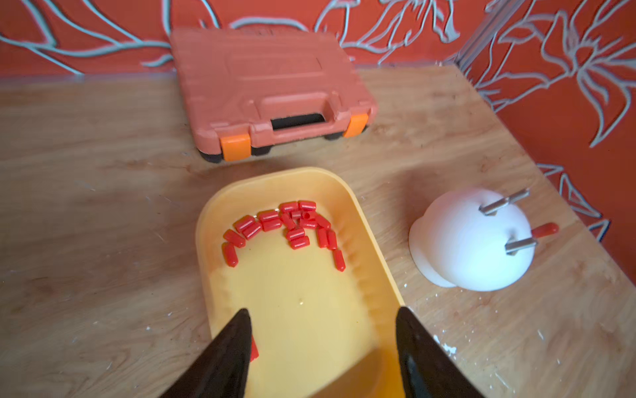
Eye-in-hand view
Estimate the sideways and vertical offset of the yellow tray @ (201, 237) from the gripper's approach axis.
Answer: left by 10.8 cm / down by 3.5 cm
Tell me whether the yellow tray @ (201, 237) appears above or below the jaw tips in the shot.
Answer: above
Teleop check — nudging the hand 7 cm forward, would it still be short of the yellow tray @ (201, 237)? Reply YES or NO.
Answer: YES
